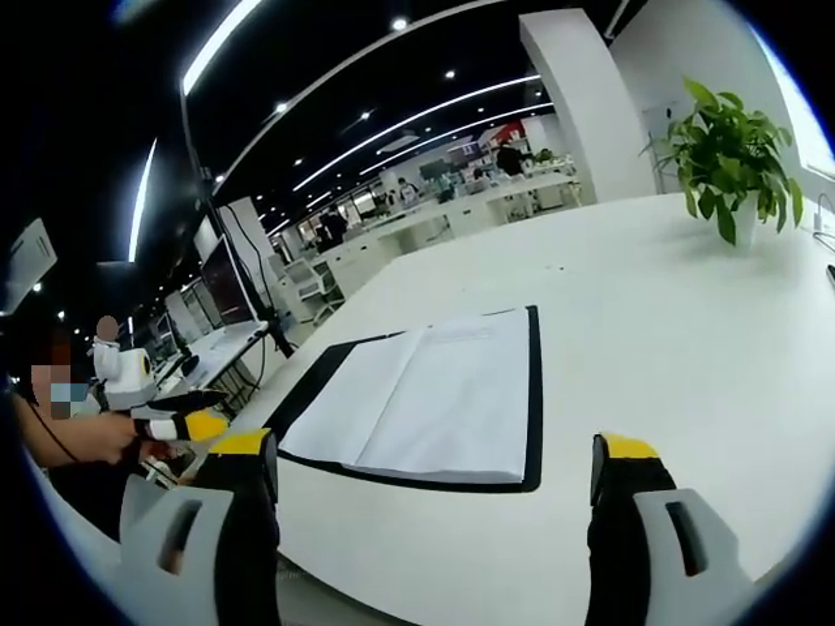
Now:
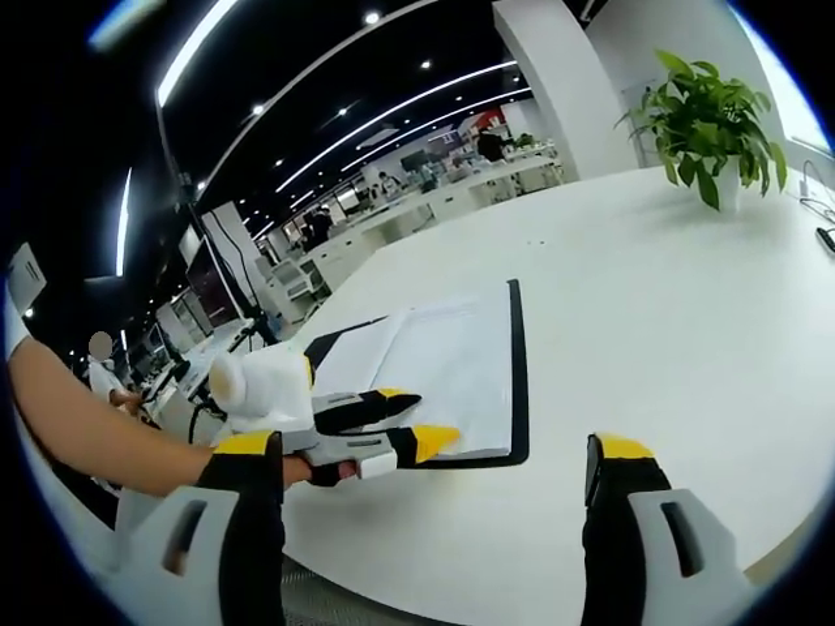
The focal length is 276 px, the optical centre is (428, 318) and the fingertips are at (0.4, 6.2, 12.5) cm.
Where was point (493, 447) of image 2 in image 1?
[507, 471]
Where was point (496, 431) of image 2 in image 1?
[510, 456]
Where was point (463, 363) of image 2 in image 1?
[481, 386]
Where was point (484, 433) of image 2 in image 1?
[497, 456]
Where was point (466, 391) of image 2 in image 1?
[482, 416]
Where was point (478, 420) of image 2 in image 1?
[492, 444]
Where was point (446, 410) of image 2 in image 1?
[462, 432]
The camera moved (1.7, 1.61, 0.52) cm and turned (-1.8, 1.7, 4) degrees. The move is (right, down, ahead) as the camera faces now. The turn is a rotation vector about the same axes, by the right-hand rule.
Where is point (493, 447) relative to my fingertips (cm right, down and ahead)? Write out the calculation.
In image 1: (507, 471)
Lens distortion: too large to triangulate
Estimated depth ≈ 20.7 cm
Right of the camera ≈ 5.4 cm
Down from the camera ≈ 10.8 cm
Offset = (right, down, depth) − fingertips = (5.4, 10.8, 20.7) − (0.4, 6.2, 12.5) = (5.0, 4.6, 8.2) cm
Is that point where the fingertips would close? no
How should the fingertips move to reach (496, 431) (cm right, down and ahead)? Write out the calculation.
In image 1: (510, 456)
Lens distortion: too large to triangulate
Estimated depth ≈ 22.0 cm
Right of the camera ≈ 5.9 cm
Down from the camera ≈ 9.7 cm
Offset = (right, down, depth) − fingertips = (5.9, 9.7, 22.0) − (0.4, 6.2, 12.5) = (5.5, 3.5, 9.5) cm
Is that point where the fingertips would close? no
